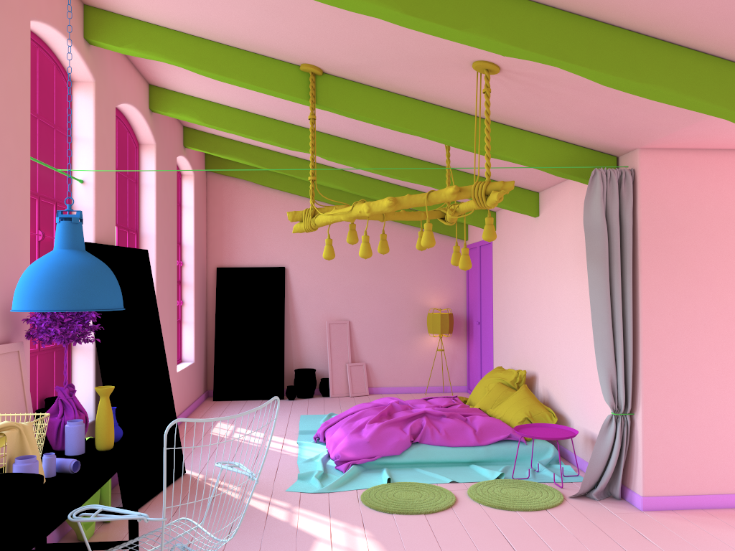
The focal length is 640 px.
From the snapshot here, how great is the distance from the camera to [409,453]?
6.43 meters

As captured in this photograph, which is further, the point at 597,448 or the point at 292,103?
the point at 292,103

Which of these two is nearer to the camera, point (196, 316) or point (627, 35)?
point (627, 35)

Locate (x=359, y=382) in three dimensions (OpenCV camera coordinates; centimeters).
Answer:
(-14, 169, 1082)

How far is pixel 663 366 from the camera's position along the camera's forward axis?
203 inches

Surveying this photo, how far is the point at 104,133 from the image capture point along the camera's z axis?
566 cm

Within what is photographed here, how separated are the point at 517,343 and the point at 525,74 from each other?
466 cm

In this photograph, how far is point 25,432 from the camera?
3.16m

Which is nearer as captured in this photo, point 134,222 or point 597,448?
point 597,448

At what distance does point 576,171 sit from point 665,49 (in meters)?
2.07

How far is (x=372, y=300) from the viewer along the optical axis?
36.2 ft

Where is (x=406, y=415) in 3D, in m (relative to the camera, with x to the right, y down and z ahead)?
(0.41, 1.40, 6.69)

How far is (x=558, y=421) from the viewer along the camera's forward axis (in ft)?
22.7

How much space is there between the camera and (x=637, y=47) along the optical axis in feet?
11.2

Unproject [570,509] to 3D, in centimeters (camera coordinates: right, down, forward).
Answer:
(165, 184, 517)

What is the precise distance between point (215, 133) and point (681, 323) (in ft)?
21.3

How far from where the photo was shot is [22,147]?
13.4 feet

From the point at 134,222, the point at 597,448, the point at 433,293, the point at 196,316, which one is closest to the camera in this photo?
the point at 597,448

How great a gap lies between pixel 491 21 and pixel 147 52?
3112mm

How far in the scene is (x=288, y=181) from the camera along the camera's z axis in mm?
10813

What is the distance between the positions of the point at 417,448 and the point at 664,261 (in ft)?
9.71

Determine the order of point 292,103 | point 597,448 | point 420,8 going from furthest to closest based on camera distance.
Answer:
point 292,103, point 597,448, point 420,8

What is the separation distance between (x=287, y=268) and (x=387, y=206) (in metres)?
6.63
